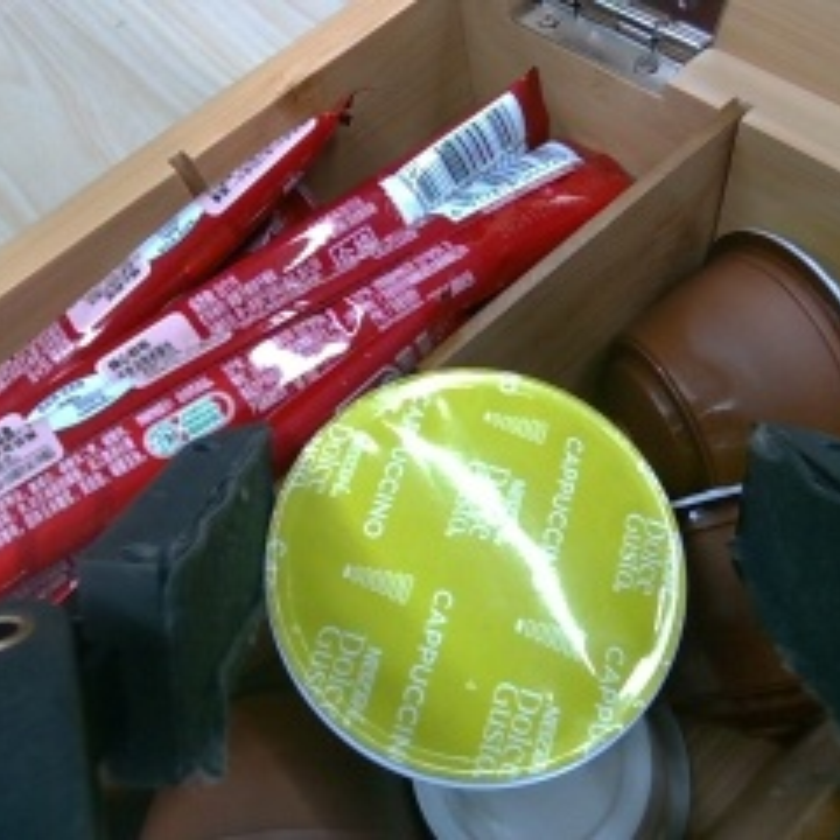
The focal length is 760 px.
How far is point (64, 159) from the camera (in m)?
0.267
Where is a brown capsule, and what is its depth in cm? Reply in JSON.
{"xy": [754, 351], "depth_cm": 12.1}
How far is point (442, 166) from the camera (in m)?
0.144
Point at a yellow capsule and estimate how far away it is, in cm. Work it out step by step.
Position in the image: (481, 579)
Edge pixels: (476, 369), (476, 782)
Apparent span = 782 - 369 = 413 px
Real span ~ 5.2 cm
Depth = focal length * real span / apparent span = 760 * 5.2 / 413 = 9.6 cm
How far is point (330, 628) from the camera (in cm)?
8.7
